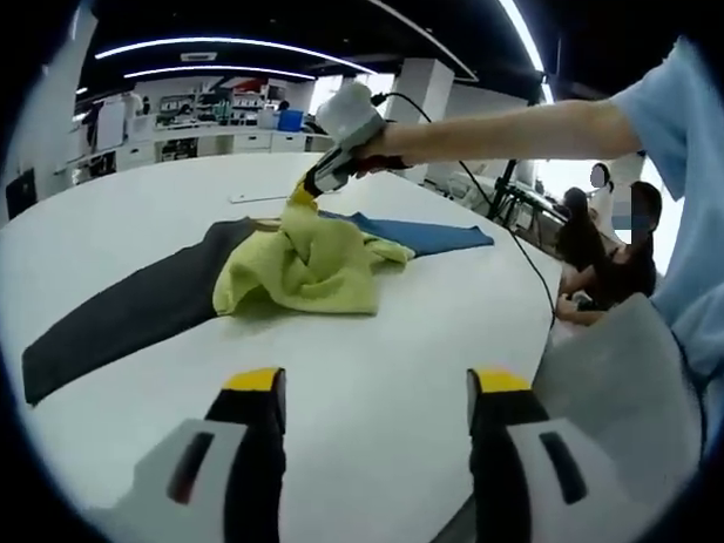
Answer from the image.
pixel <457, 243> depth (from camera) - 0.492 meters
Euclidean distance pixel <457, 243> to pixel <465, 401> - 0.365 meters
pixel <465, 401> depth (from camera) - 0.193 meters
pixel <480, 87> camera depth - 3.655 meters
depth reading for pixel <184, 320> - 0.196 meters
depth offset pixel <338, 209> relative to pixel <269, 360> - 0.326 meters
Euclidean distance pixel <269, 360> to pixel <480, 87> - 5.809 meters
sensor-to-pixel <302, 77> distance - 5.310 meters
